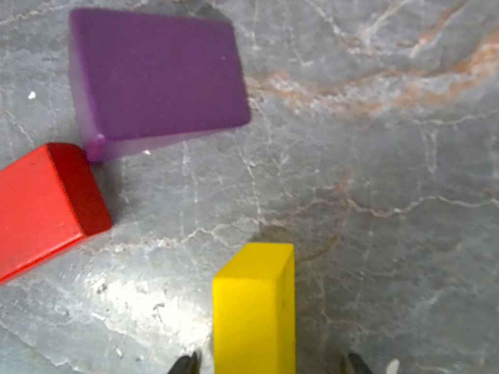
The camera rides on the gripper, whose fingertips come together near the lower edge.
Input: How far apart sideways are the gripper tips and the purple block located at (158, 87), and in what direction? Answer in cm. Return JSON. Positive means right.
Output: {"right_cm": -3}
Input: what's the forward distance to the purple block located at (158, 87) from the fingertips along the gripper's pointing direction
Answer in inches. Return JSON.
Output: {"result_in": 1}
